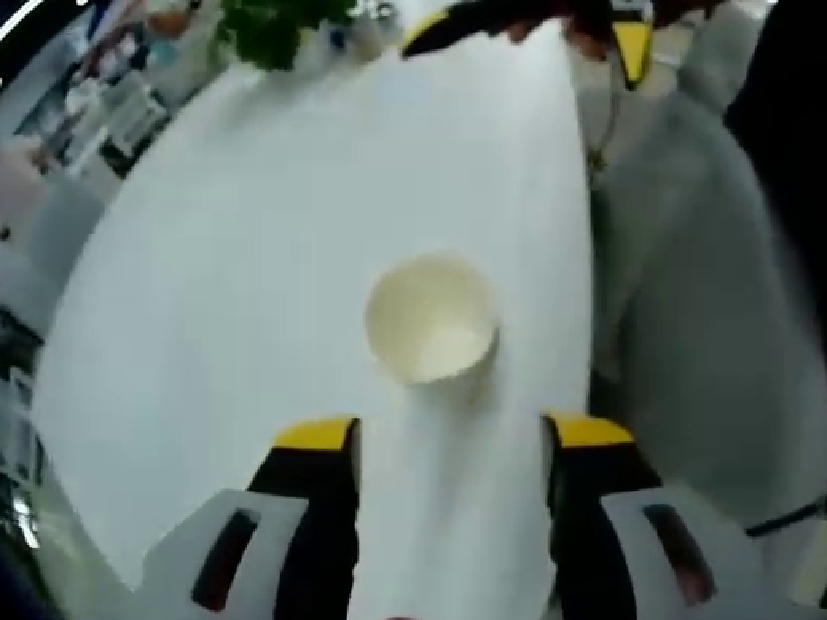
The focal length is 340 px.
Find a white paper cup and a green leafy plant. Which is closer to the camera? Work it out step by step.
White paper cup: pixel (432, 314), depth ≈ 18.9 cm
Green leafy plant: pixel (281, 10), depth ≈ 44.5 cm
Compare the depths: 18.9 < 44.5
Answer: white paper cup
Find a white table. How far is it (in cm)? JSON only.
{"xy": [297, 201], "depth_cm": 41.6}
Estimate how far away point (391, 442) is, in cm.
25.1
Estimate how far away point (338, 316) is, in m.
0.318
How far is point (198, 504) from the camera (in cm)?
22.4
